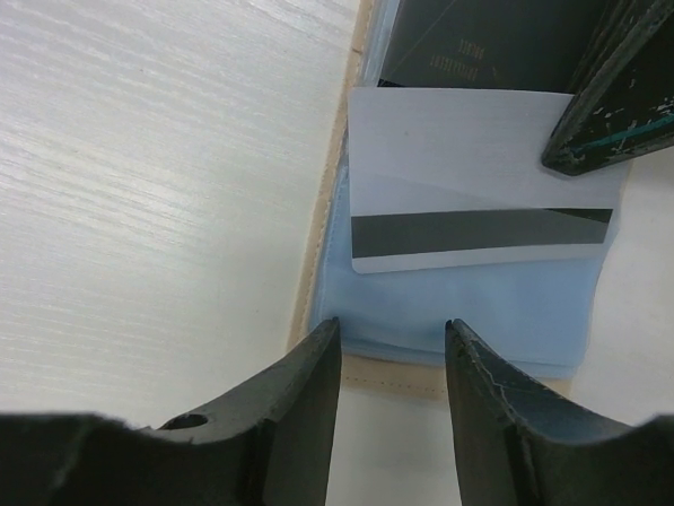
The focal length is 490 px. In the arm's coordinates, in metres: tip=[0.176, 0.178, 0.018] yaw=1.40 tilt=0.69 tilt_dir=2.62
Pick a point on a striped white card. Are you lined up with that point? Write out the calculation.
Striped white card: pixel (457, 200)
Spot straight below the gripper: (388, 323)
Error right in the picture ≈ 0.021 m
Error up in the picture ≈ 0.037 m
Picture right, in the arm's axes = (cos(yaw), sin(yaw)) = (cos(1.40), sin(1.40)) = (0.170, 0.985)
Picture up, in the arm's axes = (-sin(yaw), cos(yaw)) = (-0.985, 0.170)
Move = error right · picture right + error up · picture up = 0.021 · (0.170, 0.985) + 0.037 · (-0.985, 0.170) = (-0.033, 0.027) m
Target = tip + move = (0.176, 0.178) + (-0.033, 0.027) = (0.143, 0.205) m
Distance to move = √((-0.033)² + 0.027²) = 0.043 m
Lined up (within 0.02 m)? 0.043 ≥ 0.02, so no
